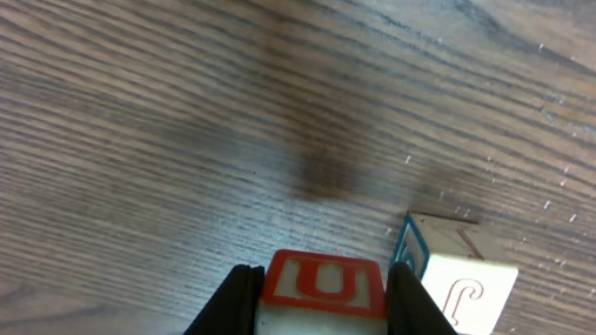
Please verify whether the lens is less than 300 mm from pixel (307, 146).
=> Yes.
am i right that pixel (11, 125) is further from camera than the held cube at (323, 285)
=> Yes.
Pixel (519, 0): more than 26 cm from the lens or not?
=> No.
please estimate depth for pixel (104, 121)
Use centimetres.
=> 13.9 cm.
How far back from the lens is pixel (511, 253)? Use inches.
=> 6.1 in.
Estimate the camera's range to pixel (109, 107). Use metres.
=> 0.137 m.
